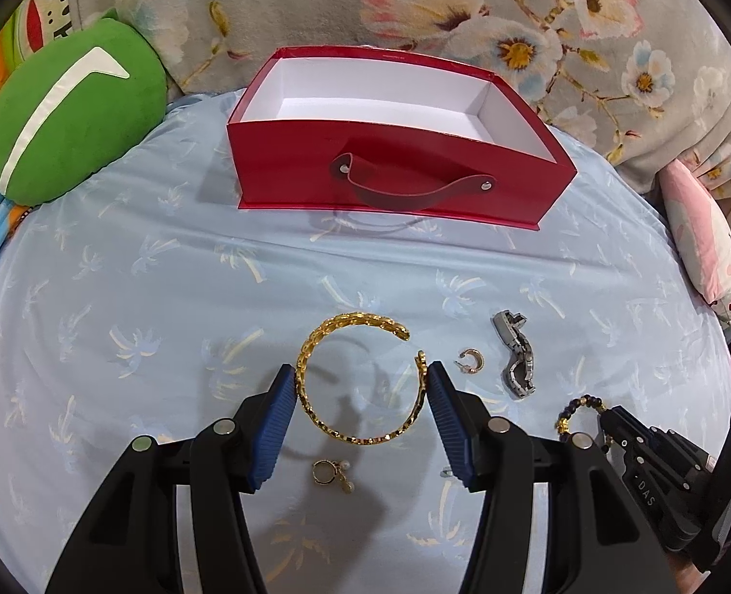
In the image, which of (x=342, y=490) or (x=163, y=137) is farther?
(x=163, y=137)

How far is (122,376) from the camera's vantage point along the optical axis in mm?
151

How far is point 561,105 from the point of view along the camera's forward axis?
396mm

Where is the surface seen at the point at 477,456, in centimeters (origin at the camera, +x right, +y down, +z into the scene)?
(2.8, 4.0, 6.4)

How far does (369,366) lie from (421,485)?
0.272ft

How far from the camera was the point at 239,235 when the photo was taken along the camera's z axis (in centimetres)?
23.6

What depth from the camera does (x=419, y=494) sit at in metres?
0.144

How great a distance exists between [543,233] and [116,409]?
0.440 m

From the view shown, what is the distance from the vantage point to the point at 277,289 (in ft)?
0.691

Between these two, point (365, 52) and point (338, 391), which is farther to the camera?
point (365, 52)

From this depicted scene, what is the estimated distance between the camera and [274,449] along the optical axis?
0.077m

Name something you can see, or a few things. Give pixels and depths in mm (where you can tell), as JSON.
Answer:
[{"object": "palm-print bed sheet", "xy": [166, 277], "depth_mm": 202}, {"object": "gold chain-link bangle", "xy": [360, 378]}]

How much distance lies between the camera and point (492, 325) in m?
0.219

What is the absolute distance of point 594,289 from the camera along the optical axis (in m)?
0.263

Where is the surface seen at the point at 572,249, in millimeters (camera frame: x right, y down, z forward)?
(255, -57, 297)

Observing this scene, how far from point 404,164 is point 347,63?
250 millimetres

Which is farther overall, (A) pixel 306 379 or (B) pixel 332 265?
(B) pixel 332 265

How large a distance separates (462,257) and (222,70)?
48.4cm
